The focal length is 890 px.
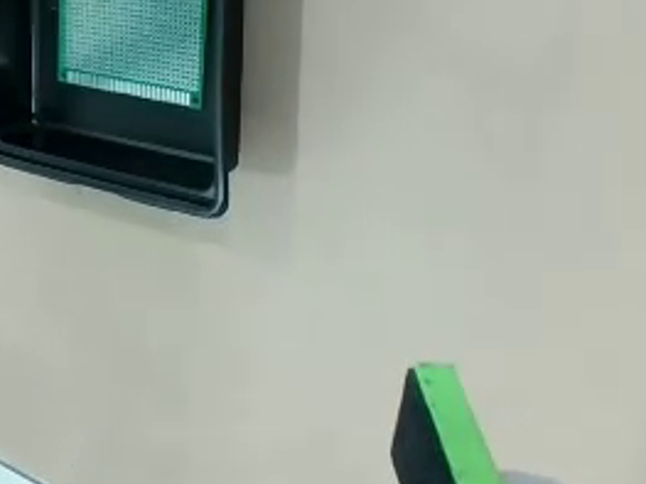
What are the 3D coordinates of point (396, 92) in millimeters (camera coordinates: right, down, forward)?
(28, -54, 316)

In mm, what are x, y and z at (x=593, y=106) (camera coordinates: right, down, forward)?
(93, -43, 287)

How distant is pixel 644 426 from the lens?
30.9 cm

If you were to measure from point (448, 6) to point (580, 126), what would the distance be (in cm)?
6.2

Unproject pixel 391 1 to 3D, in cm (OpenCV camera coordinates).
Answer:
(2.6, -8.5, 30.7)

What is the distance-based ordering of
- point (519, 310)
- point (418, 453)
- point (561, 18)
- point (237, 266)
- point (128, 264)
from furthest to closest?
point (128, 264) > point (237, 266) > point (519, 310) > point (561, 18) > point (418, 453)

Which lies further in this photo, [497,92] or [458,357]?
[458,357]

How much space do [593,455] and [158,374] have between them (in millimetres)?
201

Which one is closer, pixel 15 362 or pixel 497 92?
pixel 497 92

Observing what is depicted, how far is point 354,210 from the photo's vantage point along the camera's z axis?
0.338 meters

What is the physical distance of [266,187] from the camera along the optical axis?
35.2 centimetres

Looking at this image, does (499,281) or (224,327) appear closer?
(499,281)

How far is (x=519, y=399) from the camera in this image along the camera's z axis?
0.329m

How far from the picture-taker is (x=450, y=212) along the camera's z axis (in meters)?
0.321

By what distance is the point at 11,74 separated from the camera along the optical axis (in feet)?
1.242

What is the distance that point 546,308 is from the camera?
314 mm

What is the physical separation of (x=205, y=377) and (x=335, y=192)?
114mm

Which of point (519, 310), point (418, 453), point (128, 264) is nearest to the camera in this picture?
point (418, 453)

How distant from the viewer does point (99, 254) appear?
402mm

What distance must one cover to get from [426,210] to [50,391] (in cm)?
23.6

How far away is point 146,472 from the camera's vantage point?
430 mm

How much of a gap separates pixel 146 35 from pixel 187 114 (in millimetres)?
38

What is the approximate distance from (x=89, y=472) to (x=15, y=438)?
2.16 inches
